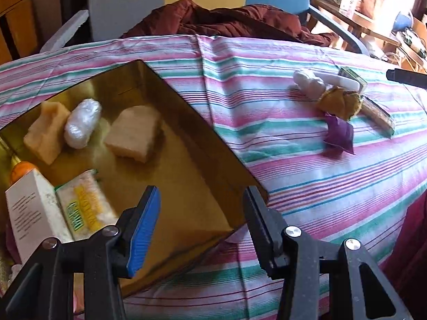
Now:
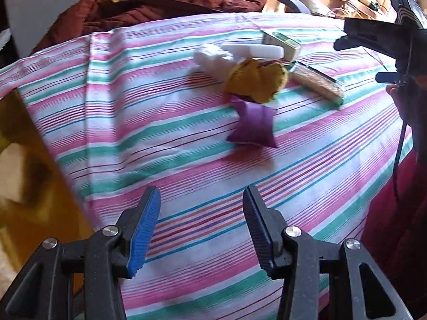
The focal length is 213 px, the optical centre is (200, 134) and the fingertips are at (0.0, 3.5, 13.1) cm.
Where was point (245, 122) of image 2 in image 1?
[336, 131]
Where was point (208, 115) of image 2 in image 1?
[306, 122]
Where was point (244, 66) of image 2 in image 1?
[333, 91]
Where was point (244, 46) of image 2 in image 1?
[334, 76]
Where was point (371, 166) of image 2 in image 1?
[409, 183]
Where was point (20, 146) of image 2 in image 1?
[153, 109]
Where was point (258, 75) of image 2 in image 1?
[343, 100]
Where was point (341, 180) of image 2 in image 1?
[390, 186]
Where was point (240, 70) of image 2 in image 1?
[330, 94]
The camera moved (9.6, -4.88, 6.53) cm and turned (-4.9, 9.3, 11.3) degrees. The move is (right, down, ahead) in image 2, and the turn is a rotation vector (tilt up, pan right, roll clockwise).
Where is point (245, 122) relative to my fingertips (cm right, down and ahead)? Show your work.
In image 1: (336, 131)
Lens distortion: too large to triangulate
Estimated depth: about 21.6 cm
Right of the camera = (x - centre x) * depth / focal length = (245 - 200) * 21.6 / 213 = 4.6 cm
Down from the camera = (y - centre y) * depth / focal length = (122 - 134) * 21.6 / 213 = -1.2 cm
Offset = (right, down, depth) - fingertips = (4.6, -1.2, 21.6) - (0.0, 3.5, 13.1) = (4.6, -4.7, 8.5) cm
Between the fingers? no
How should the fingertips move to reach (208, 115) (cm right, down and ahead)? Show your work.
In image 1: (306, 122)
Lens distortion: too large to triangulate
Estimated depth: about 25.6 cm
Right of the camera = (x - centre x) * depth / focal length = (208 - 200) * 25.6 / 213 = 1.0 cm
Down from the camera = (y - centre y) * depth / focal length = (115 - 134) * 25.6 / 213 = -2.3 cm
Offset = (right, down, depth) - fingertips = (1.0, -2.3, 25.6) - (0.0, 3.5, 13.1) = (1.0, -5.8, 12.5) cm
Between the fingers? no
